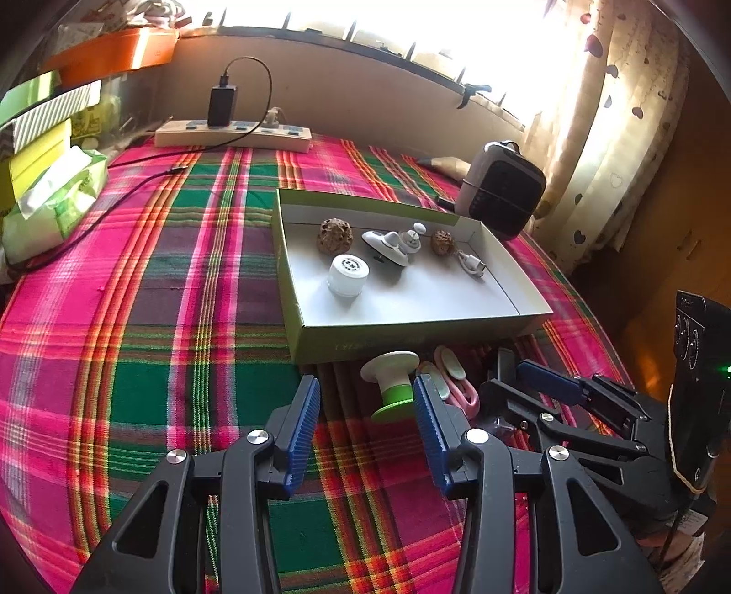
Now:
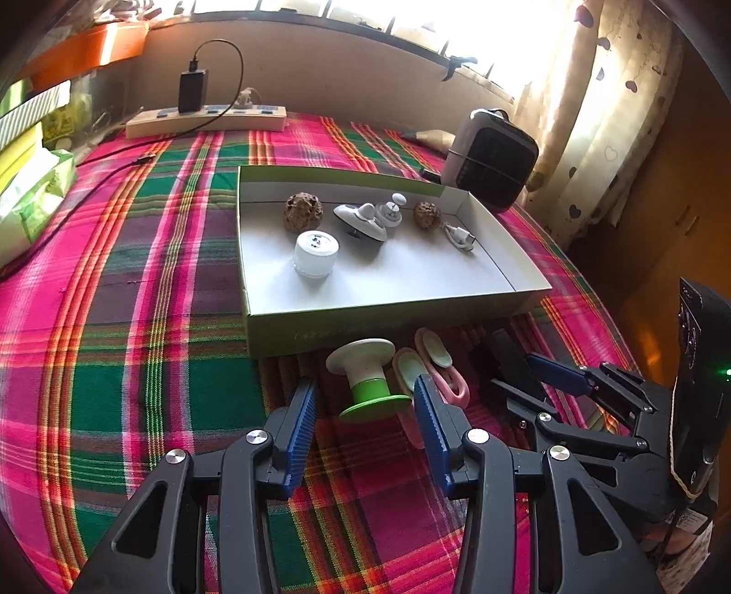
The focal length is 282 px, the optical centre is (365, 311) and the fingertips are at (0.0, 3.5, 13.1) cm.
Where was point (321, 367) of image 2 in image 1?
[354, 375]
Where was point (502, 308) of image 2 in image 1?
[507, 330]
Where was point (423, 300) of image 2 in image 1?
[441, 321]
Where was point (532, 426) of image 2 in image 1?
[534, 426]
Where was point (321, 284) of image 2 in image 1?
[352, 303]
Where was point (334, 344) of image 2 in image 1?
[368, 355]
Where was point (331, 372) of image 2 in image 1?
[364, 379]
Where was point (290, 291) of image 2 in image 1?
[327, 307]
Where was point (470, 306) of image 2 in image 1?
[480, 327]
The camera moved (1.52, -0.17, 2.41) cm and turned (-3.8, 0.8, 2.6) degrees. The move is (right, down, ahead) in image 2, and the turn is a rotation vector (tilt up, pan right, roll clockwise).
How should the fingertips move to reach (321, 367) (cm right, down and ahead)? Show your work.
Same point in image 1: (354, 375)
Lens distortion: small
Corrected for the turn = (354, 375) rotated by (3.8, -0.8, -2.6) degrees = (353, 356)
Parallax in x = 353 - 321 = 32 px
Pixels from centre = 353 - 365 = -12 px
Depth = (focal length × move right - pixels from centre × move ahead) / parallax = (282 × 1.52 - (-12) × 2.41) / 32 = (428.64 - (-28.92)) / 32 = 457.56 / 32 = 14.3 cm
Right of the camera = (x - centre x) × depth / focal length = (321 - 365) × 14.3 / 282 = -2.2 cm
Down from the camera = (y - centre y) × depth / focal length = (367 - 311) × 14.3 / 282 = 2.8 cm
From the fingertips = (right, down, depth) - fingertips = (-2.2, 2.8, 14.3) - (0.0, 3.5, 13.1) = (-2.2, -0.7, 1.2) cm
Between the fingers? maybe
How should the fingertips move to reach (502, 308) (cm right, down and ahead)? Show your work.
Same point in image 1: (507, 330)
Lens distortion: small
Corrected for the turn = (507, 330) rotated by (3.8, -0.8, -2.6) degrees = (502, 305)
Parallax in y = 305 - 308 = -3 px, too small to triangulate
Depth by eye ≈ 19.1 cm
Right of the camera ≈ 10.2 cm
Down from the camera ≈ -0.2 cm
From the fingertips = (right, down, depth) - fingertips = (10.2, -0.2, 19.1) - (0.0, 3.5, 13.1) = (10.2, -3.7, 6.0) cm
Between the fingers? no
